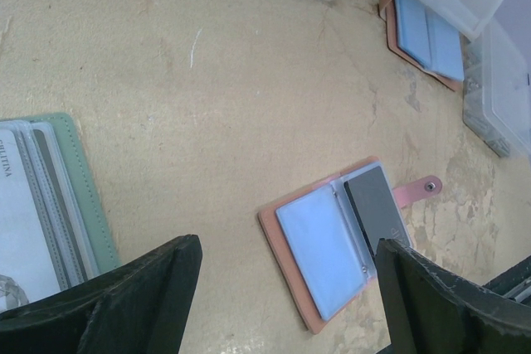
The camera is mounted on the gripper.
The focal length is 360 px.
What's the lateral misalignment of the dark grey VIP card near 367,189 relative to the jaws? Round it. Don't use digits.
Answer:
right seven centimetres
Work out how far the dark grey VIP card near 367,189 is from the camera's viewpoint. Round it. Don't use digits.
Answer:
thirty-three centimetres
